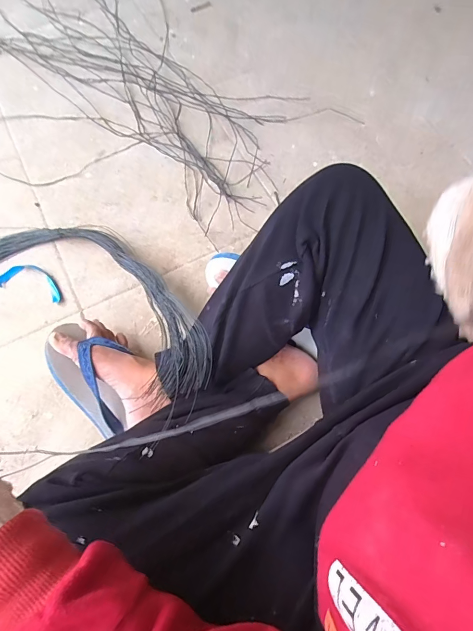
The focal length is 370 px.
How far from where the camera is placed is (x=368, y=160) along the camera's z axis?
72.5cm

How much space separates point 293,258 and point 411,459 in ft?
0.848

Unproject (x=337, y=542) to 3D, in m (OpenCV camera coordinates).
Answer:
(0.072, 0.160, 0.245)

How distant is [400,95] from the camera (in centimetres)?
78.4

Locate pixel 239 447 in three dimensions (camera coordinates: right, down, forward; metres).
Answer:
(0.005, 0.165, 0.448)

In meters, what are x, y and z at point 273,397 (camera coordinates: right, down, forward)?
(0.021, 0.045, 0.196)

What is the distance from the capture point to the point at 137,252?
67.4 centimetres

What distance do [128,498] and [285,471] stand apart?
16.0 centimetres

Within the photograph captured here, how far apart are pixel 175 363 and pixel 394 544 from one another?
34.4 cm

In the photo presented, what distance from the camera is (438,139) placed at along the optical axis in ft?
2.463

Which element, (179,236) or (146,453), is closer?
(146,453)

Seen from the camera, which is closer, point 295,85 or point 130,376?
point 130,376

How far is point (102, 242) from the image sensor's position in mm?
638

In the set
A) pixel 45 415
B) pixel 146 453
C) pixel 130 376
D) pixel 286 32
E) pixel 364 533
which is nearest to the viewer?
pixel 364 533

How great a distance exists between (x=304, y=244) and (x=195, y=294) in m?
0.253

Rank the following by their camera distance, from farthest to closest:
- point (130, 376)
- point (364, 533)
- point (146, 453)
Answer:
point (130, 376) → point (146, 453) → point (364, 533)

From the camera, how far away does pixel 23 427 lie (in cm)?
56.5

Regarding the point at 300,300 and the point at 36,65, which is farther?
the point at 36,65

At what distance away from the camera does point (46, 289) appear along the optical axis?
0.650m

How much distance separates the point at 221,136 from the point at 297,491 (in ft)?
2.257

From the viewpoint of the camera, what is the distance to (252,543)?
33.3 centimetres

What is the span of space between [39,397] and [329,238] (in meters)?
0.489

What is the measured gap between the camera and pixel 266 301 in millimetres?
454
